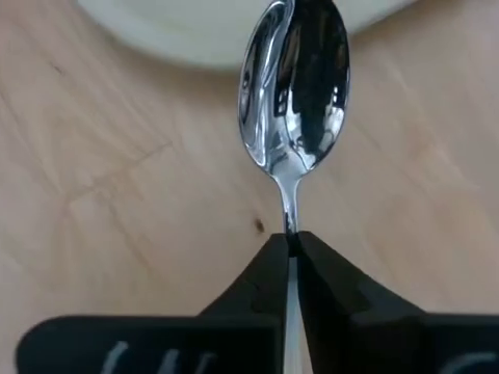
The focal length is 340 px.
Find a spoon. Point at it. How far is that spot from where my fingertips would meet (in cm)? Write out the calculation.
Where the fingertips would meet: pixel (286, 246), depth ≈ 10.9 cm
Spoon: pixel (295, 74), depth ≈ 10.2 cm
Forward = object depth − fingertip depth = 10.2 − 10.9 = -0.7 cm
Right of the fingertips ≈ 0.2 cm
Down from the fingertips ≈ -5.3 cm
Straight-line distance = √(forward² + right² + down²) = √((-0.7)² + 0.2² + (-5.3)²) = 5.3 cm
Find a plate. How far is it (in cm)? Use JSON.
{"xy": [193, 31], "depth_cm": 11.9}
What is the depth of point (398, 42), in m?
0.126
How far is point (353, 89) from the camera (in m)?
0.124
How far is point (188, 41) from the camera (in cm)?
11.9
